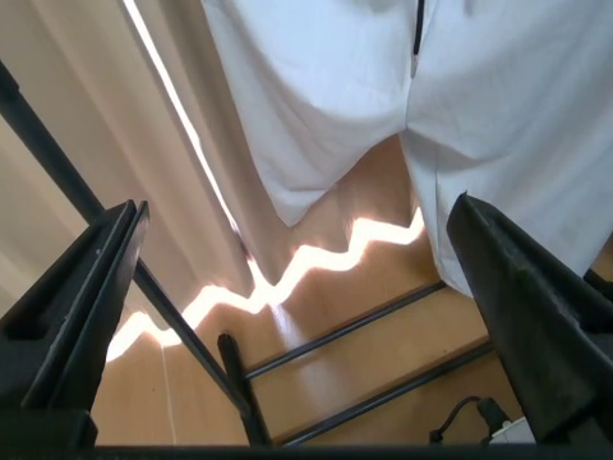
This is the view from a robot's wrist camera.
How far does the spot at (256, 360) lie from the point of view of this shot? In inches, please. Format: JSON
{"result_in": 32.8}
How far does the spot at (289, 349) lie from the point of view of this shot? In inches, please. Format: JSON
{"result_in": 33.0}
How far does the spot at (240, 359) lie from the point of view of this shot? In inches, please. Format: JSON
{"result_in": 32.9}
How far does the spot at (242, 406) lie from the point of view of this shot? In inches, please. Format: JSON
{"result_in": 28.3}
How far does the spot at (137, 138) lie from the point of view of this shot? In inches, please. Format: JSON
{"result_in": 21.8}
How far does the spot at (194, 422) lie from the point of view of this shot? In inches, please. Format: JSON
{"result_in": 30.5}
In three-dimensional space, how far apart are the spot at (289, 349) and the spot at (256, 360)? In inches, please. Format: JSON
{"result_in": 2.8}
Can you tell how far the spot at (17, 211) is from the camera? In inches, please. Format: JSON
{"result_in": 22.3}
